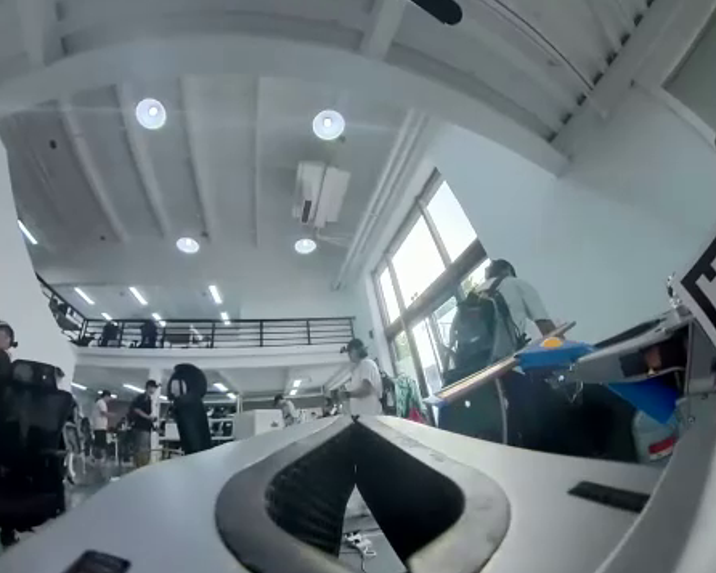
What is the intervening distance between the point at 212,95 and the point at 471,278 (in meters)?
6.090

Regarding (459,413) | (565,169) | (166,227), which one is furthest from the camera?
(166,227)

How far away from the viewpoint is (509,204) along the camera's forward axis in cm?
262.9

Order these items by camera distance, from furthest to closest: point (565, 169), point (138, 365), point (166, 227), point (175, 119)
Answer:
point (166, 227)
point (138, 365)
point (175, 119)
point (565, 169)

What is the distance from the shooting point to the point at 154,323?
19.476 feet

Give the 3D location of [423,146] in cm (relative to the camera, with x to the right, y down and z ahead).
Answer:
(123.4, -265.9, 423.4)

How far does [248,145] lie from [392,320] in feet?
17.979

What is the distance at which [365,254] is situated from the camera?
6711 mm

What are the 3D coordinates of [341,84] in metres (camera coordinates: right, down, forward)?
(-0.093, -1.197, 1.211)

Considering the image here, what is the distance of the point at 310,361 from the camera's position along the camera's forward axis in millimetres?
6546

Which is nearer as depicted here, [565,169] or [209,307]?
[565,169]

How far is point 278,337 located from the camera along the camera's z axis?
663.0 cm

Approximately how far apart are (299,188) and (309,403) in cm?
650.8

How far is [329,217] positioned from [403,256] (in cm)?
210.4

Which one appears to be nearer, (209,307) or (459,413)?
(459,413)

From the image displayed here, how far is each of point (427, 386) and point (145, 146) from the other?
27.473 ft

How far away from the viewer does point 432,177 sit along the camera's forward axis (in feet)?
15.093

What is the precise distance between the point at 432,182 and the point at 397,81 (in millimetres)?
3686

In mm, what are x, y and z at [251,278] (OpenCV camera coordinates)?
(-3283, -266, 7134)

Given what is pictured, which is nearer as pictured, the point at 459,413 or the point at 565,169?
the point at 459,413

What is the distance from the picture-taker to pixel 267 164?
17.529 feet

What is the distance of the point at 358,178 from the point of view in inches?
232.07

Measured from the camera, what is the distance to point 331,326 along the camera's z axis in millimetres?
7263
